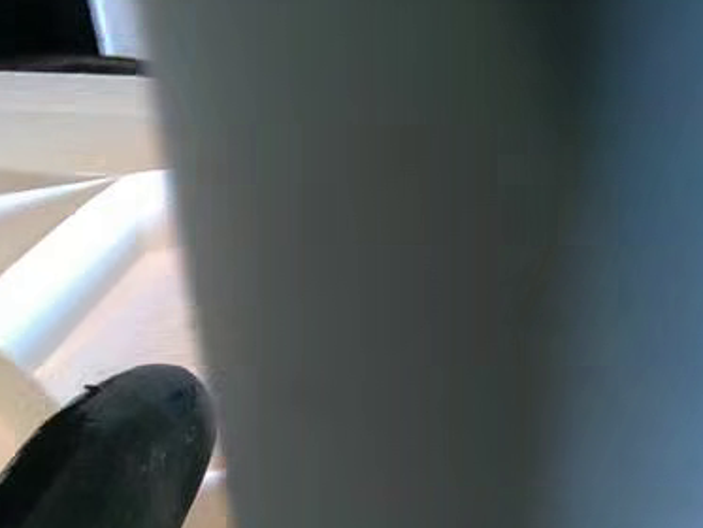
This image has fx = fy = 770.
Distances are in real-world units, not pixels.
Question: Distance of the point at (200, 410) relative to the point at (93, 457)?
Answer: around 0.019 m

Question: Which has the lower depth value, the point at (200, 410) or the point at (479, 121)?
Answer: the point at (479, 121)

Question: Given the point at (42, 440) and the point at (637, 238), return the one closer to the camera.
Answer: the point at (637, 238)

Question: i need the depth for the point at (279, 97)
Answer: around 0.043 m

